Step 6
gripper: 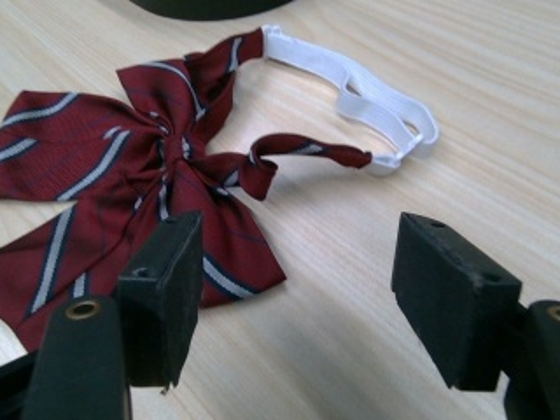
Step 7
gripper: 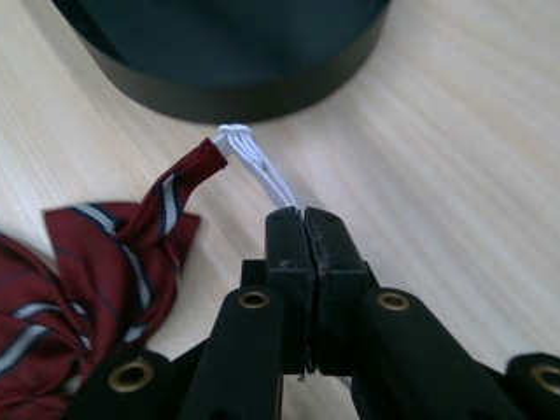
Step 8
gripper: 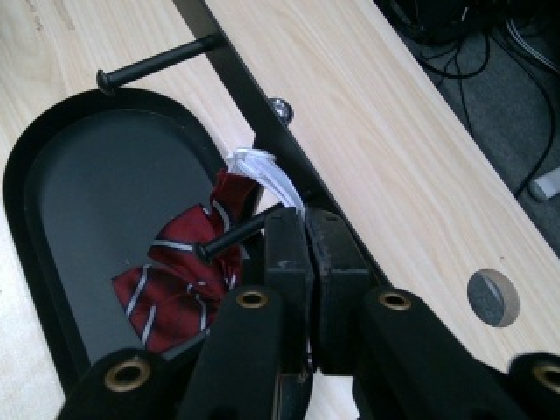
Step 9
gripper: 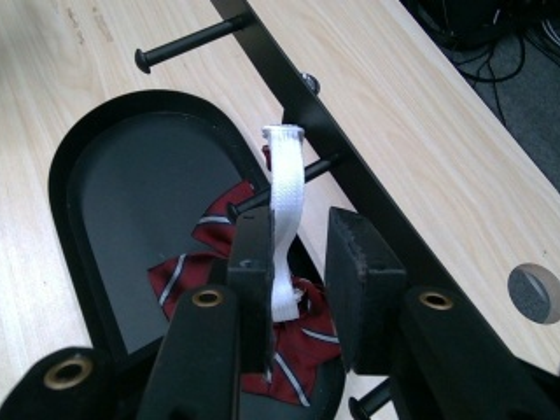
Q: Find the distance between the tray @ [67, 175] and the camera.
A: 30.3 cm.
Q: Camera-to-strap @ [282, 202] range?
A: 10.4 cm.
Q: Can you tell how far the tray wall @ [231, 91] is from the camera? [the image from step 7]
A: 14.1 cm.
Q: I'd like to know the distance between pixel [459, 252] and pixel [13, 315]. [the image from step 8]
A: 35.6 cm.
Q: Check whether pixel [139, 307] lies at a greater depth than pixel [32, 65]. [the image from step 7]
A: Nope.
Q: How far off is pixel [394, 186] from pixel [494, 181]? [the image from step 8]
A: 10.6 cm.
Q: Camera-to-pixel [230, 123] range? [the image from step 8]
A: 34.1 cm.
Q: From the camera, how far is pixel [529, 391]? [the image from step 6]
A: 6.3 cm.
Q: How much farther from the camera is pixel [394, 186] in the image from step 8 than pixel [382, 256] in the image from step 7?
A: 20.1 cm.
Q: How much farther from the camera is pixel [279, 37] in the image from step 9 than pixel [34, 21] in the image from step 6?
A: 16.3 cm.
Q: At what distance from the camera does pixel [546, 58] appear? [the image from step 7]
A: 18.4 cm.
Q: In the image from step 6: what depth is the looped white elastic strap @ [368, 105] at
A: 17.0 cm.
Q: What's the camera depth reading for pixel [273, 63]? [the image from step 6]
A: 19.7 cm.
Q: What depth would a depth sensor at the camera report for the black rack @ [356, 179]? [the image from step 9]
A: 12.5 cm.
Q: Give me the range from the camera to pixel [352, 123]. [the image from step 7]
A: 16.9 cm.
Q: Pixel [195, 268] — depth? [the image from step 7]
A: 14.7 cm.
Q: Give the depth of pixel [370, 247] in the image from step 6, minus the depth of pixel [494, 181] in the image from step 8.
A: -23.4 cm.
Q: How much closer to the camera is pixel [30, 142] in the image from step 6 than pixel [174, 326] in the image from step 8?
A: 9.5 cm.
